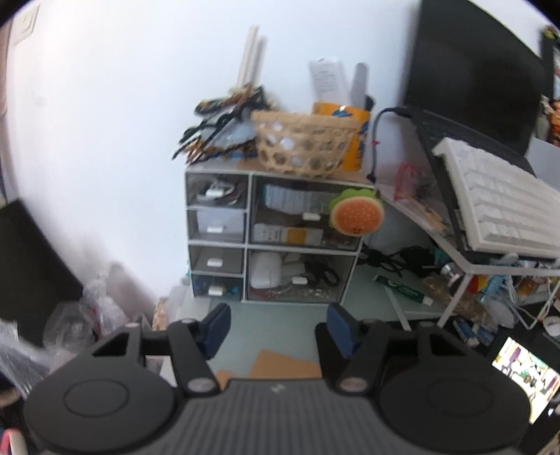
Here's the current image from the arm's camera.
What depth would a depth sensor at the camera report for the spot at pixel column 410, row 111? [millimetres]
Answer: 297
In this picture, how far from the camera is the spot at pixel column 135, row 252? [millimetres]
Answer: 498
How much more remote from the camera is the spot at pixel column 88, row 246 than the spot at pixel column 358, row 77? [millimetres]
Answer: 224
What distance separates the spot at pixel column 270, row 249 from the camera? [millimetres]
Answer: 324
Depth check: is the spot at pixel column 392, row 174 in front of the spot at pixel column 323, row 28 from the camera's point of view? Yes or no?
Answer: No.
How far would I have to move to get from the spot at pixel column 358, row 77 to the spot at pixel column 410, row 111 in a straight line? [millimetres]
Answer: 96
